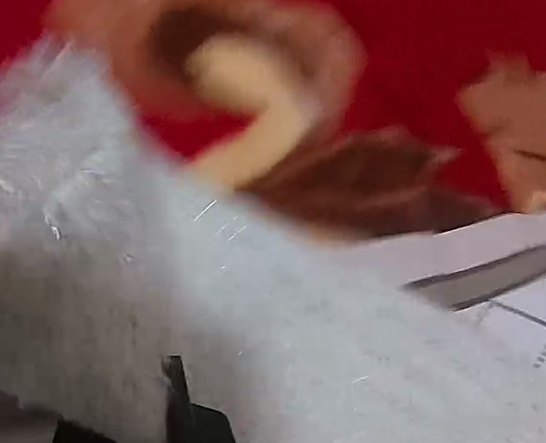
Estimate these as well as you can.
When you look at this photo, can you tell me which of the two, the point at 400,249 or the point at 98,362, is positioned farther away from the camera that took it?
The point at 400,249
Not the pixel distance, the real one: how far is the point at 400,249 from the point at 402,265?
About 0.6 cm
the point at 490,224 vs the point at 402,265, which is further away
The point at 490,224
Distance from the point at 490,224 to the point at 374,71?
About 9.5 cm
